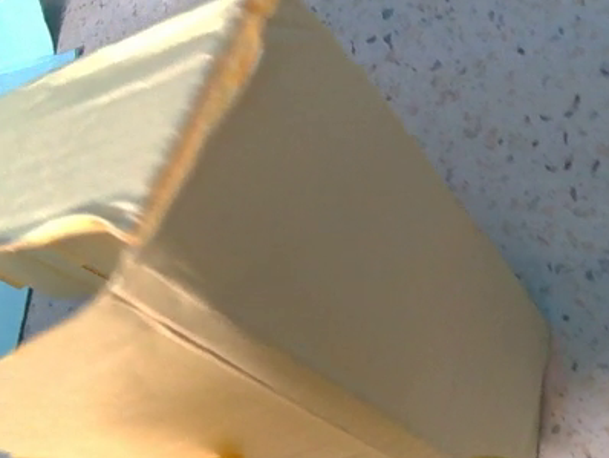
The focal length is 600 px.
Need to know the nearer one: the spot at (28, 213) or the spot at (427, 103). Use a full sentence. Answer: Between the spot at (427, 103) and the spot at (28, 213), the nearer to the camera turns out to be the spot at (28, 213).
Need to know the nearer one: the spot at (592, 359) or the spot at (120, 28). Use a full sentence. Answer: Between the spot at (120, 28) and the spot at (592, 359), the nearer to the camera turns out to be the spot at (592, 359).
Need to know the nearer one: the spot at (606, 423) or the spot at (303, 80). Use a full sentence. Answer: Between the spot at (303, 80) and the spot at (606, 423), the nearer to the camera turns out to be the spot at (303, 80).
